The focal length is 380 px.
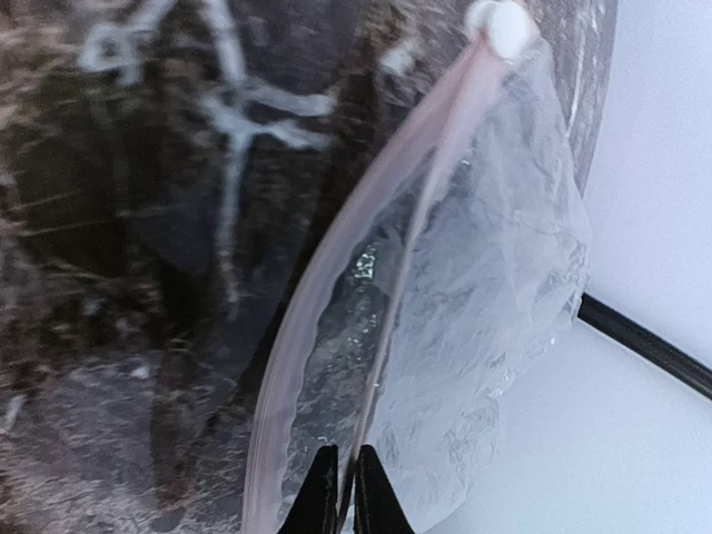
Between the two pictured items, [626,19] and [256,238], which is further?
[626,19]

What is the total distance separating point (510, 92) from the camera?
14.0 cm

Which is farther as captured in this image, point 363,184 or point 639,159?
point 639,159

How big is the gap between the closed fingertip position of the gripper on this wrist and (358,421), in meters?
0.087

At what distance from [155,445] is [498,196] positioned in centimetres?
17.5

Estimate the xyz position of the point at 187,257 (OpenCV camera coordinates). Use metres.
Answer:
(-0.032, -0.002, 0.074)

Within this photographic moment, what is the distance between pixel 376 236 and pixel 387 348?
0.062 metres

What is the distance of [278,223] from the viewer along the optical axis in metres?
0.088

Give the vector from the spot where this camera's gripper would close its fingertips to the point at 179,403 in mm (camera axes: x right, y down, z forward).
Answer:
(-44, -16, -4)

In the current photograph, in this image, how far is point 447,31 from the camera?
9.6cm

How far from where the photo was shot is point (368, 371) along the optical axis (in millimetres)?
158

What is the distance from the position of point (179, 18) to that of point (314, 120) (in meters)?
0.038

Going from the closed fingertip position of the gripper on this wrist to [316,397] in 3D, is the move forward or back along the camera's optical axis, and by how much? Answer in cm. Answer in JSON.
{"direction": "forward", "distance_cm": 4.5}

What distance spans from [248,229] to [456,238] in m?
0.104

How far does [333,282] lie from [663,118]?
0.406m

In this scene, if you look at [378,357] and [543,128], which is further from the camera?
[543,128]

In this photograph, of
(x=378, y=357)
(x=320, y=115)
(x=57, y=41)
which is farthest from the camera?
(x=378, y=357)

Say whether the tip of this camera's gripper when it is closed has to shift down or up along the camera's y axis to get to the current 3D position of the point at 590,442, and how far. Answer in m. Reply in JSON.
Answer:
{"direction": "down", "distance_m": 0.180}

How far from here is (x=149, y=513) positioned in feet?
0.326

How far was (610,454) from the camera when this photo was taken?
38.0 centimetres

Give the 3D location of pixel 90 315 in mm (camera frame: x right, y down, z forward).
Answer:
(-49, 9, 62)

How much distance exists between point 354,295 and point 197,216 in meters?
0.065

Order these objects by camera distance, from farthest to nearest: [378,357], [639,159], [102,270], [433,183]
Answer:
[639,159]
[378,357]
[433,183]
[102,270]

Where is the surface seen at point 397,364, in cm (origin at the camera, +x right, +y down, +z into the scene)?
(2.5, 4.5, 17.5)

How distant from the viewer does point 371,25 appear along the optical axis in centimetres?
7.7

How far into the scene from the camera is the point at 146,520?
10.0 cm

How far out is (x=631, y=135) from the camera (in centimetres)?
32.1
